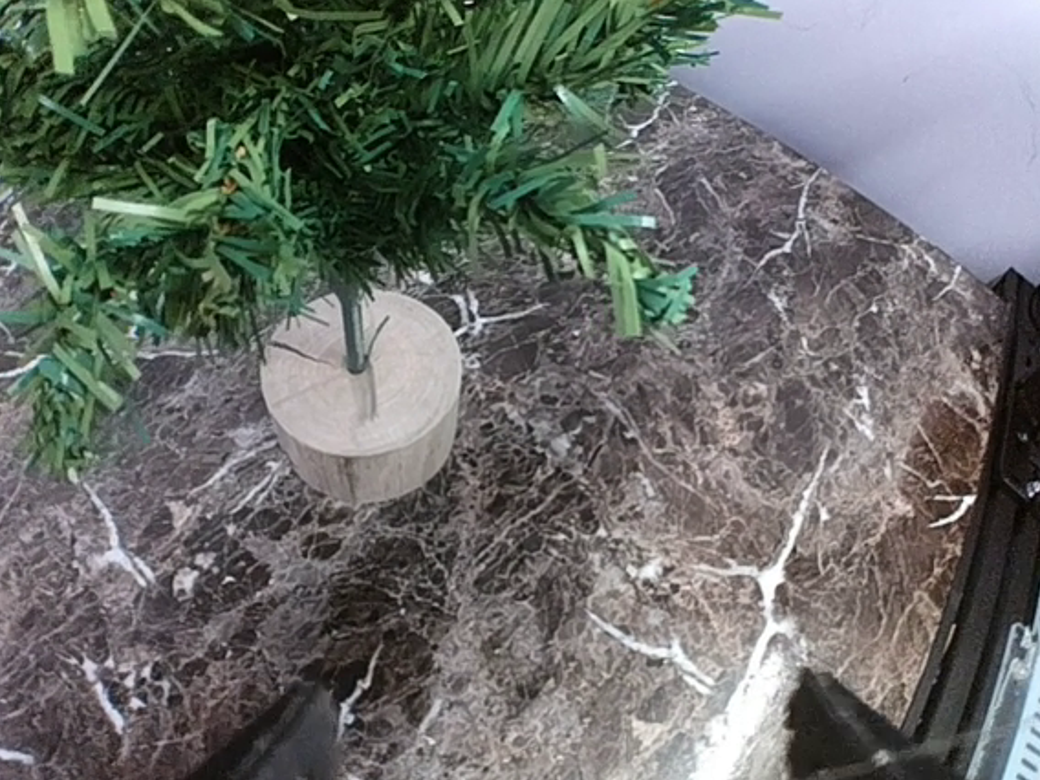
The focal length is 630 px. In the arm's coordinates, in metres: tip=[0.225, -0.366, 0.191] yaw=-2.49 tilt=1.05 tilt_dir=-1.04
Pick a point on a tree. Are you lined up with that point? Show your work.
Tree: at (264, 119)
Spot straight below the gripper: (478, 756)
Gap right in the image: about -0.069 m
Gap up in the image: about 0.101 m
Image right, in the arm's axes = (cos(yaw), sin(yaw)) = (cos(-2.49), sin(-2.49)) = (-0.795, -0.606)
Image up, in the arm's axes = (-sin(yaw), cos(yaw)) = (0.606, -0.795)
Move = gap right * image right + gap up * image up = -0.069 * (-0.795, -0.606) + 0.101 * (0.606, -0.795) = (0.116, -0.038) m
Target = tip + move = (0.225, -0.366) + (0.116, -0.038) = (0.341, -0.404) m
Distance to move = sqrt(0.116^2 + (-0.038)^2) = 0.122 m
Lined up (within 0.02 m)? 0.122 >= 0.02, so no
